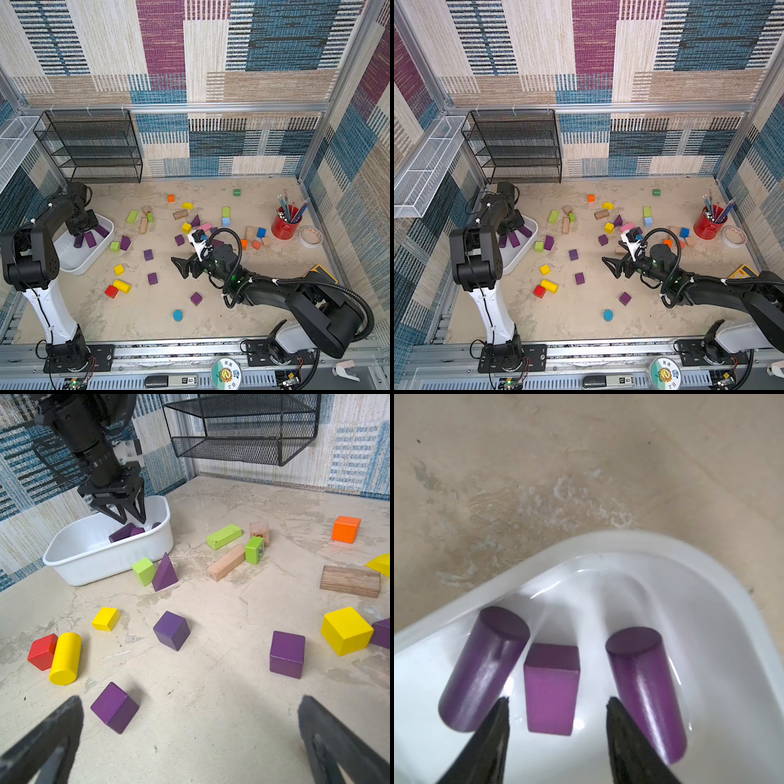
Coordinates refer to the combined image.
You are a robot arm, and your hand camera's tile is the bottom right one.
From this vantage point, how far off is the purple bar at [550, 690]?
Around 4.6 inches.
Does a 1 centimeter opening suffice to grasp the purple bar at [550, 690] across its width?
No.
